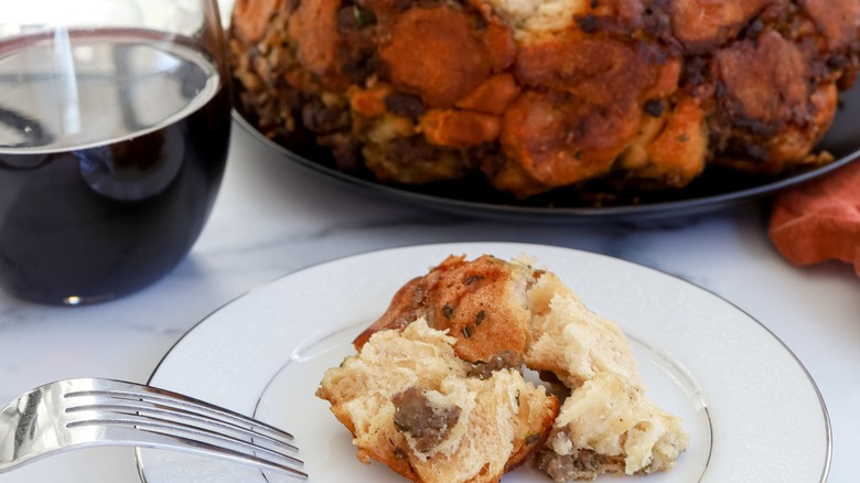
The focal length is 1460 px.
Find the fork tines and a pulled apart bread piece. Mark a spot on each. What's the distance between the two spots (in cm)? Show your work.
Fork tines: pixel (182, 425), depth: about 35.7 cm
Pulled apart bread piece: pixel (595, 394), depth: about 36.4 cm
Offset in the image plane: about 10.2 cm
Depth offset = 36.4 - 35.7 = 0.7 cm
Distance = sqrt(offset in the image plane^2 + depth offset^2) = sqrt(10.2^2 + 0.7^2) = 10.2 cm
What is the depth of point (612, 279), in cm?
45.5
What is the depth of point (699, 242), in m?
0.512
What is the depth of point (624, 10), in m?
0.451
